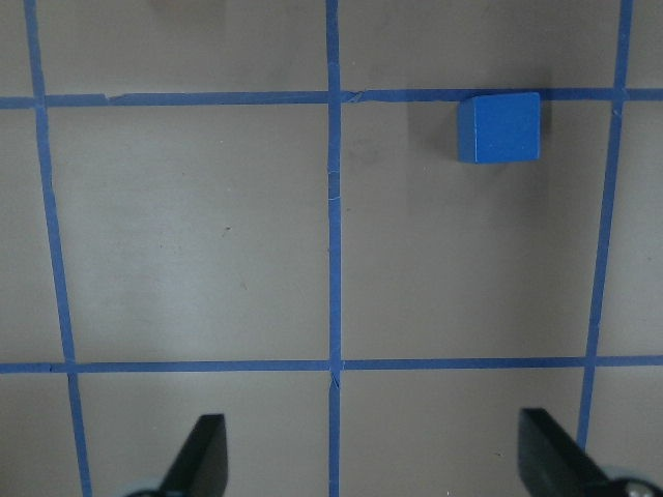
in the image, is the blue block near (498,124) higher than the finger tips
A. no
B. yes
B
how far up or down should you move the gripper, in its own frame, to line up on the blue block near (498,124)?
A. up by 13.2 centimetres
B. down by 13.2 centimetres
A
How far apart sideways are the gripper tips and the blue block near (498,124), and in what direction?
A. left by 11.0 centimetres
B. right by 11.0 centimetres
B
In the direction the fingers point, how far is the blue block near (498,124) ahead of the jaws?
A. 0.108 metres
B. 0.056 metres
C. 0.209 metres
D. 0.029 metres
C
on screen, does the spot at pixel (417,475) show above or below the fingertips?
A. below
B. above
A
